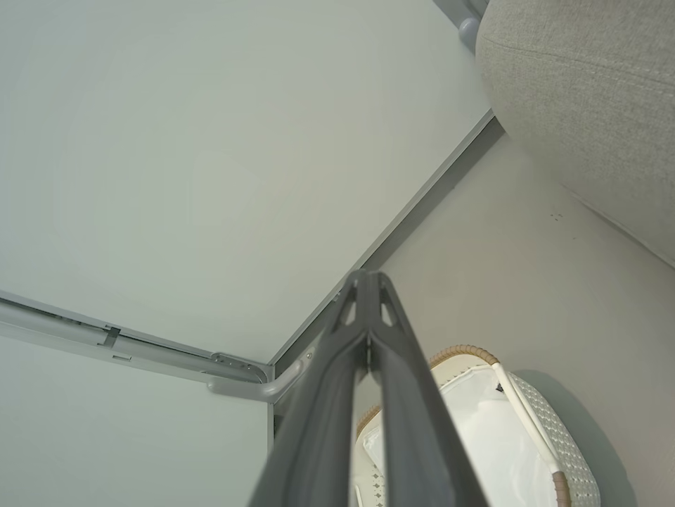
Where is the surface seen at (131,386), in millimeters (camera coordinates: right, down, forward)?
(-436, 283, 745)

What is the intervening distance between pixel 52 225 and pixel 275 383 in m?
0.59

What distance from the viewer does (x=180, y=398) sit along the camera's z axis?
31.05 inches

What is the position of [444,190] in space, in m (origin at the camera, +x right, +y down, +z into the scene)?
(0.254, -0.148, 0.802)

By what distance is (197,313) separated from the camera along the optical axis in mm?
872

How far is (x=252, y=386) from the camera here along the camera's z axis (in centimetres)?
89.3

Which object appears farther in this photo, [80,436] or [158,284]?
[158,284]

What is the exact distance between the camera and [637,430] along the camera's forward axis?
0.35 meters

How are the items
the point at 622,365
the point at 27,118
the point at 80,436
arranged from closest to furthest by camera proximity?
the point at 622,365, the point at 27,118, the point at 80,436

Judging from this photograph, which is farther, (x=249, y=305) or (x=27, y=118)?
(x=249, y=305)

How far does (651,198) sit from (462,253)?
463mm

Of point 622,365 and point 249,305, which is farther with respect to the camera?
point 249,305

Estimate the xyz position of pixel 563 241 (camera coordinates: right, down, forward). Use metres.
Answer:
(0.351, -0.018, 0.513)

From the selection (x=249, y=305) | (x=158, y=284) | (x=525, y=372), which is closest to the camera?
(x=525, y=372)

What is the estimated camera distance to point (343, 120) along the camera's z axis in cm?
64.4

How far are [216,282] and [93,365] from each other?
11.59 inches

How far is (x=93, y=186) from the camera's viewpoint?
65.4 cm

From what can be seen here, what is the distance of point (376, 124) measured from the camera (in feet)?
2.15

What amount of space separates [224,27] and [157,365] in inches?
28.06

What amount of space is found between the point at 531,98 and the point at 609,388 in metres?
0.35

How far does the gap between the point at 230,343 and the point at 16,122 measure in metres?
0.65

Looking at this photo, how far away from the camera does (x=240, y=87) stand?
591 millimetres

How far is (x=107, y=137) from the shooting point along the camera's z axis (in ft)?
1.99
